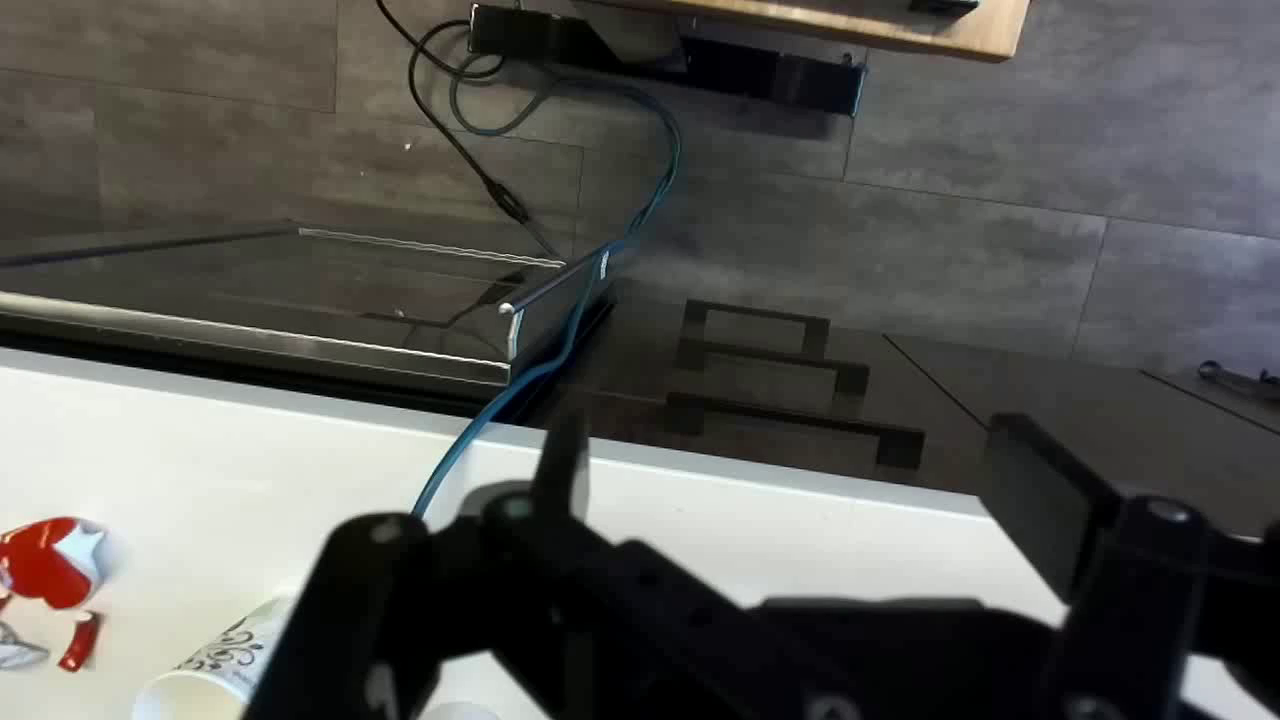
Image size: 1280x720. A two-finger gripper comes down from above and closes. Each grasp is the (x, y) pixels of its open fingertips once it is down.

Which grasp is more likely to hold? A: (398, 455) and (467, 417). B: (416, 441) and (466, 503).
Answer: B

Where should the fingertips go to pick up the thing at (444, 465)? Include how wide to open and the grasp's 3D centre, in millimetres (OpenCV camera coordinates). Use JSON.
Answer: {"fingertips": [[433, 447], [470, 470]], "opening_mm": 30, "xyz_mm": [-136, 67, 517]}

